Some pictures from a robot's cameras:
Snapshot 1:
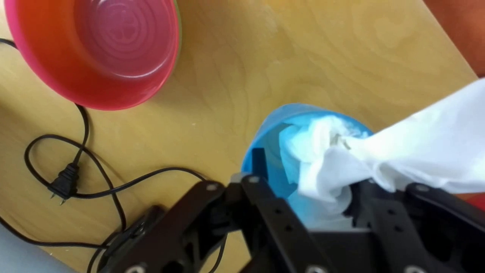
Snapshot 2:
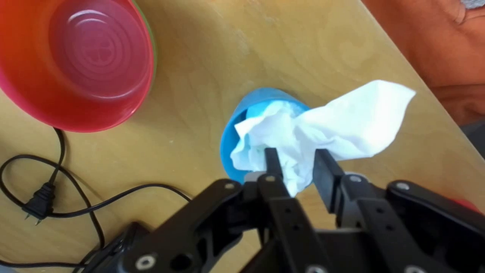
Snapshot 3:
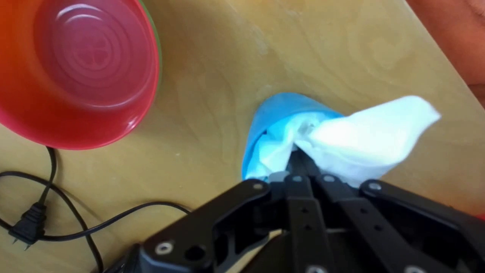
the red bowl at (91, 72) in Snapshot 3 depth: 20.8 cm
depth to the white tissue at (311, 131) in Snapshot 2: 17.2 cm
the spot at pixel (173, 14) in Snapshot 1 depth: 18.6 cm
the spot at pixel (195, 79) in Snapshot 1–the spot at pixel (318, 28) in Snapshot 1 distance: 11.6 cm
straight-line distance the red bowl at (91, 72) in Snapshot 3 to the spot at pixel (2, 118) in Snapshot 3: 6.2 cm
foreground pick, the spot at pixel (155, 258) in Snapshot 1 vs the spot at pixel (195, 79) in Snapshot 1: the spot at pixel (155, 258) in Snapshot 1
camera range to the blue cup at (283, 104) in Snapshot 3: 19.8 cm
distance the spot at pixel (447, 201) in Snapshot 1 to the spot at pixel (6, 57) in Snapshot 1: 34.7 cm
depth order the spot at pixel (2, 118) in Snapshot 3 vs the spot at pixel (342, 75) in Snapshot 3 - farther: the spot at pixel (342, 75) in Snapshot 3
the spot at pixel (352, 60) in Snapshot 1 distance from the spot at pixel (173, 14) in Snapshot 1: 15.3 cm
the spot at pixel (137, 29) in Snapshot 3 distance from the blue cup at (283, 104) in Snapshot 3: 11.6 cm
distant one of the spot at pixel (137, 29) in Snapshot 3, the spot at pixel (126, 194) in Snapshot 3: the spot at pixel (126, 194) in Snapshot 3
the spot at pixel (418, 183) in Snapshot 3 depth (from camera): 26.5 cm
